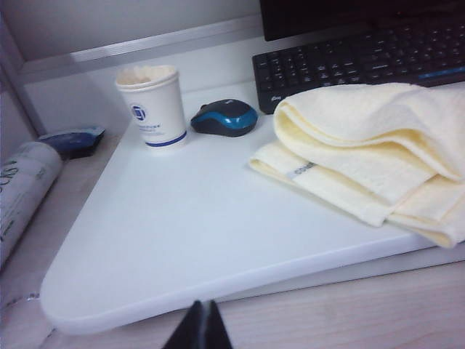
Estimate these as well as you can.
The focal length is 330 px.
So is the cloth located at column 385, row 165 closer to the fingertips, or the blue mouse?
the cloth
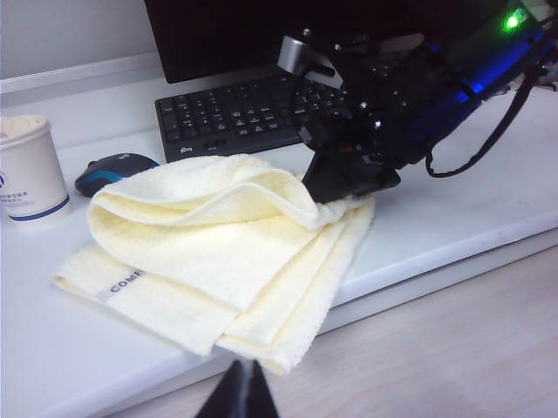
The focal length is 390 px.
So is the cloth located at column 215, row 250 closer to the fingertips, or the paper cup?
the cloth
